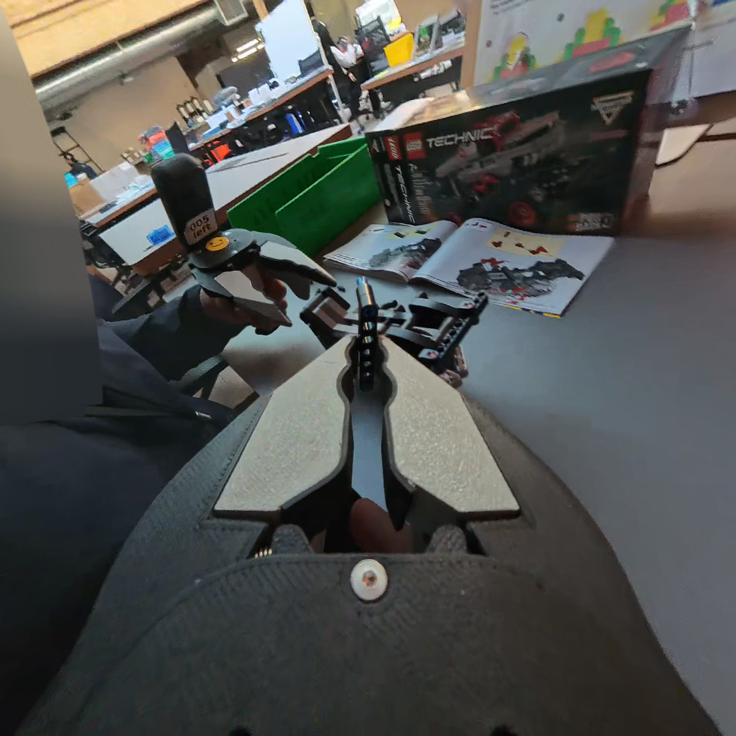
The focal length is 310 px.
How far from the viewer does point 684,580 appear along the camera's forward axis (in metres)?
0.16

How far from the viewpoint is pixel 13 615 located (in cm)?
15.1

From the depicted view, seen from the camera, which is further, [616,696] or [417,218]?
[417,218]

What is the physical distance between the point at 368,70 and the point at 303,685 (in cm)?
587.3

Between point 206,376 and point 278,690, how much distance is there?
547 millimetres

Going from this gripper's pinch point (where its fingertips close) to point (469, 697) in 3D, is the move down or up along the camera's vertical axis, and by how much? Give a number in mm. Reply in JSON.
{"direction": "down", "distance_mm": 55}

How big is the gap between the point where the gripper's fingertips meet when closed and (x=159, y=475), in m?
0.21

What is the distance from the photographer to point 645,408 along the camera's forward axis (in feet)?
0.70

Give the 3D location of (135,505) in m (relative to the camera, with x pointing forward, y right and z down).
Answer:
(0.218, -0.163, 0.097)

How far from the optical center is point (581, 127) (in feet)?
0.94

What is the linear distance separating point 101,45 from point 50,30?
560 millimetres

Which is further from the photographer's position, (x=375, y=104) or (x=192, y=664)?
(x=375, y=104)

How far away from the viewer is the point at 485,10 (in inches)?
15.92

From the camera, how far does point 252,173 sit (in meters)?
1.01

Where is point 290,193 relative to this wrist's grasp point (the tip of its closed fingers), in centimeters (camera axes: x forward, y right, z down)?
(55.3, -17.6, -38.4)

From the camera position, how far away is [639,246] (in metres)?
0.31

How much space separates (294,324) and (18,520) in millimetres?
333

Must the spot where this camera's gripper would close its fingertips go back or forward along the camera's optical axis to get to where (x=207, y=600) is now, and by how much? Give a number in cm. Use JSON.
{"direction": "back", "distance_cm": 10.5}

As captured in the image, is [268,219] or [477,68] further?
[268,219]

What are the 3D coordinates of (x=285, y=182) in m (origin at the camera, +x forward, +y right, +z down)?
(0.690, -0.184, -0.414)

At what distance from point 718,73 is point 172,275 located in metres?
1.06

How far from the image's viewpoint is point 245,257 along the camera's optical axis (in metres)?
0.34

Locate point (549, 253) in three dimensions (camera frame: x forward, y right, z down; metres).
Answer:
(0.351, 0.206, -0.130)

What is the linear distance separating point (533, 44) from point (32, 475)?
65.4cm

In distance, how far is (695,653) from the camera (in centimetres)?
14.2

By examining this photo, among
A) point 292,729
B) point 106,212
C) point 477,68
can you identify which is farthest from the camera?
point 106,212

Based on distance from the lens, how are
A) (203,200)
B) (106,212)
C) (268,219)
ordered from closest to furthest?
1. (203,200)
2. (268,219)
3. (106,212)
